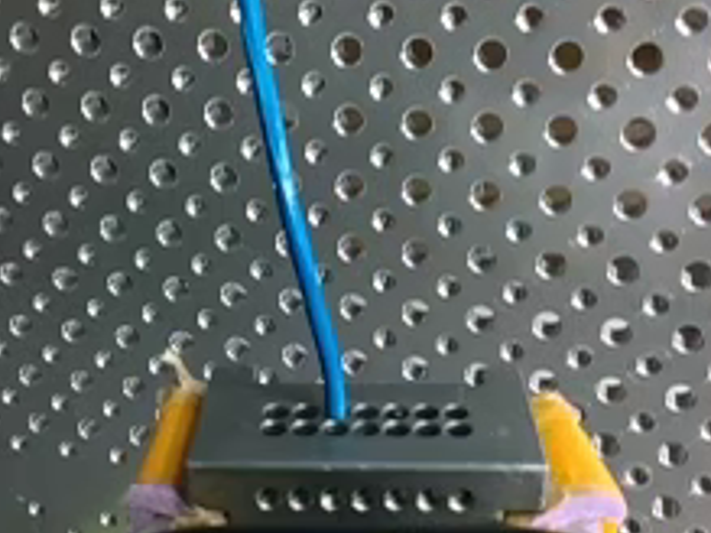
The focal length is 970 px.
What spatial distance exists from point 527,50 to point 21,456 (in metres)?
0.238

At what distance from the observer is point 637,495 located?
1.012 feet

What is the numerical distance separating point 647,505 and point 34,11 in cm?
24.1

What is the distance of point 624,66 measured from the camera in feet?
0.842

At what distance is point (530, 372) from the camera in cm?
30.0

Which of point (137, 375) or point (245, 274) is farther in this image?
point (137, 375)

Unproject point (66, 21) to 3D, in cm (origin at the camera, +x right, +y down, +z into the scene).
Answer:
(-8.5, -7.2, 28.9)

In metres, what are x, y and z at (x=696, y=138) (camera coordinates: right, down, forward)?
(0.090, -0.034, 0.259)

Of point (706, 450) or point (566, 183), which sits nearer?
point (566, 183)

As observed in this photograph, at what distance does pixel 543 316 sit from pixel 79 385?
16.6cm

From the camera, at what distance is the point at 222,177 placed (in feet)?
0.989

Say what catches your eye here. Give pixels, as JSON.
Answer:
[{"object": "dark grey connector", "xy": [368, 424]}, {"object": "cable", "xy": [290, 186]}]

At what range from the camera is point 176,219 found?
0.308m

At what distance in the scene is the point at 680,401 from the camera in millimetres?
295

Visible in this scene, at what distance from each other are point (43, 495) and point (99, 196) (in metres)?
0.130

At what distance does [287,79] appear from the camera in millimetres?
280

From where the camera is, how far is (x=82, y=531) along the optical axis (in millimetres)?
374

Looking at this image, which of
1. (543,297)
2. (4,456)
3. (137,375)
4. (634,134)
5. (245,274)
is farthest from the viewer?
(4,456)
